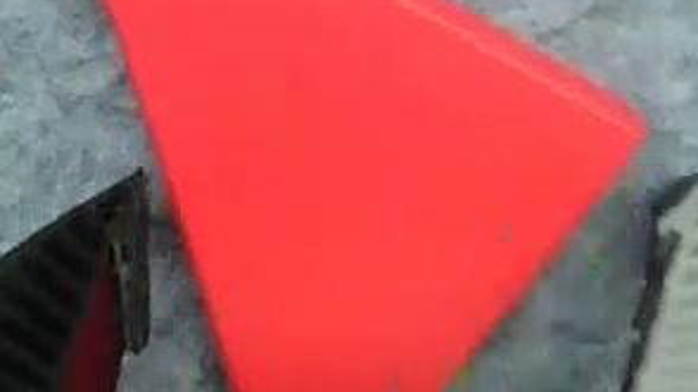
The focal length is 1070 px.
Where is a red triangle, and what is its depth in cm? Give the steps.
Pixel: (381, 165)
Opposite edges: (167, 174), (539, 52)
Size in pixels = √((539 - 167)² + (174 - 52)²) = 391 px
Physical size ≈ 3.9 cm
Depth = focal length · physical size / size in pixels = 1070 · 3.9 / 391 = 10.7 cm
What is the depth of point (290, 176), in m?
0.11
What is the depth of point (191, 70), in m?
0.10
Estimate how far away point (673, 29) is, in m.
0.11
